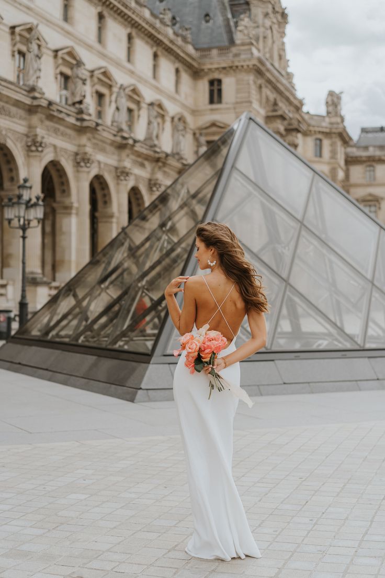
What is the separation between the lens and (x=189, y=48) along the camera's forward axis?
52250mm

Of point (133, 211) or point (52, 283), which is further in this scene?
point (133, 211)

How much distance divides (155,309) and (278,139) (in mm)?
3871

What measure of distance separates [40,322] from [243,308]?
10.2 meters

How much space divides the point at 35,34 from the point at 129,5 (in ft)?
40.5

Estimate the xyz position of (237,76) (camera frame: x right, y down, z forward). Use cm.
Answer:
(309, -1464, 5416)

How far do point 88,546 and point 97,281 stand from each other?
886cm

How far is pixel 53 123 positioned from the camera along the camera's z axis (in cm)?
3322

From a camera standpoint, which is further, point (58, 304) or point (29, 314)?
point (29, 314)

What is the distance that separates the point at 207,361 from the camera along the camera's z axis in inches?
152

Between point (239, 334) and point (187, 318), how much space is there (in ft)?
21.5

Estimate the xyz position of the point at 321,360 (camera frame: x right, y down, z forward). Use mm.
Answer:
(1820, 1015, 11070)

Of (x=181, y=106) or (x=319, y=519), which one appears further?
(x=181, y=106)

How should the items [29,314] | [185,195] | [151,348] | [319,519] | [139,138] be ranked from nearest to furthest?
[319,519] → [151,348] → [185,195] → [29,314] → [139,138]

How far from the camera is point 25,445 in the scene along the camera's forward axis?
6.95 meters

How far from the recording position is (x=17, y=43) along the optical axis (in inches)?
1309

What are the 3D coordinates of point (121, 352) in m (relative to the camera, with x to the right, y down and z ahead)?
(-0.96, 0.86, 10.59)

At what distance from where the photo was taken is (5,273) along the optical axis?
31.9 meters

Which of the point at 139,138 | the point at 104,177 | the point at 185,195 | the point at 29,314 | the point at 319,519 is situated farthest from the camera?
the point at 139,138

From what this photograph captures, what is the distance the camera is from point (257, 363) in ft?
34.6

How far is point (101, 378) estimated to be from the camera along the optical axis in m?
10.6

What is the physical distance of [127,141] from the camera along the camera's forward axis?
1524 inches

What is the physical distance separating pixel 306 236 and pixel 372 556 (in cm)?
832
